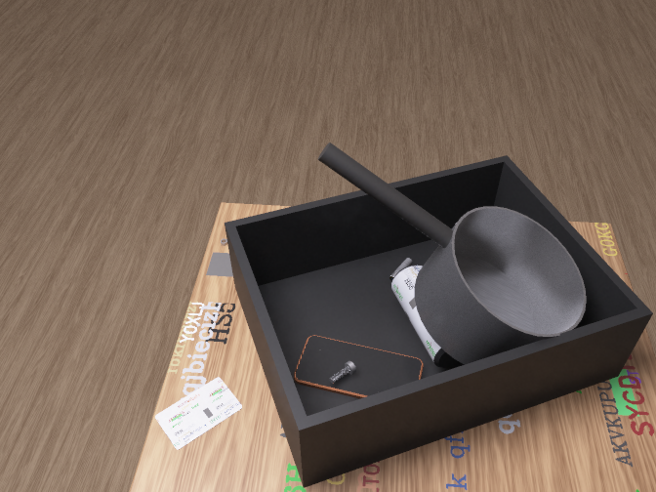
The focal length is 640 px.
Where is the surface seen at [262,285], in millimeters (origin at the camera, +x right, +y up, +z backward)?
(-90, -54, -868)

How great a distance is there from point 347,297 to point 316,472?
25.9 centimetres

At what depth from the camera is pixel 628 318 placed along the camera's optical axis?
0.673 m

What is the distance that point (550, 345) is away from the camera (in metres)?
0.650

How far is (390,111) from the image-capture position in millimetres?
2870

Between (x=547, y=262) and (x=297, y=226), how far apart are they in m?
0.312

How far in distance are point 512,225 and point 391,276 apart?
0.181m

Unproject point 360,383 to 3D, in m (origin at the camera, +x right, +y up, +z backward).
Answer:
(0.038, -0.161, -0.746)

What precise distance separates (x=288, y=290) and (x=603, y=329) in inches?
15.63

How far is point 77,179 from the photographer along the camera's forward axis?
2.541 metres

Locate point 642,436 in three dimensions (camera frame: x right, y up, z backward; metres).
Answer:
(0.352, -0.214, -0.706)

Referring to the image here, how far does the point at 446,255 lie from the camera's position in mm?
685

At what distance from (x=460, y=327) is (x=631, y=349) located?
21.2 centimetres

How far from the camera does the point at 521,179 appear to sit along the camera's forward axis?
33.13 inches

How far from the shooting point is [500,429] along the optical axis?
0.715 metres

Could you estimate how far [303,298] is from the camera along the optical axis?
33.50 inches

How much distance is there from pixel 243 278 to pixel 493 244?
1.028ft

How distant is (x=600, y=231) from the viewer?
0.942m
